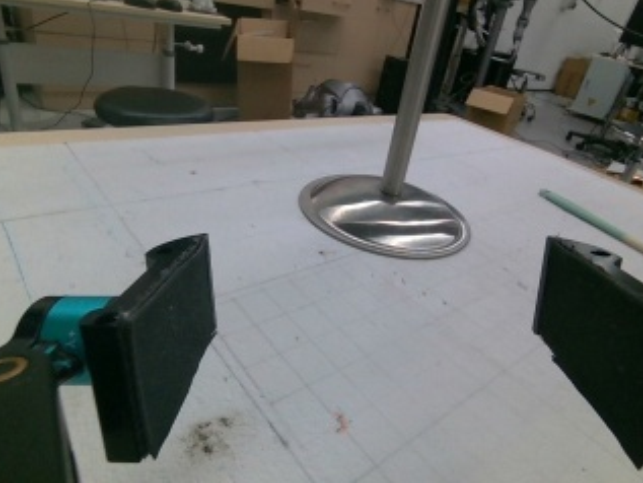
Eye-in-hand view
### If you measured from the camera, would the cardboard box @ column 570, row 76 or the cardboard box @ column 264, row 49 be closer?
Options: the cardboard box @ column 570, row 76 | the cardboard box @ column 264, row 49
the cardboard box @ column 264, row 49

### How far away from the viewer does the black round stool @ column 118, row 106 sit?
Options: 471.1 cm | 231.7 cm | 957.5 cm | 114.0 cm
114.0 cm

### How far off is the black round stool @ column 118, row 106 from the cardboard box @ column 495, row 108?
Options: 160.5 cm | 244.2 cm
244.2 cm

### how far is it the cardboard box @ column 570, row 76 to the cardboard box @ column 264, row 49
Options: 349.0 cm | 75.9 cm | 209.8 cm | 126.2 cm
349.0 cm

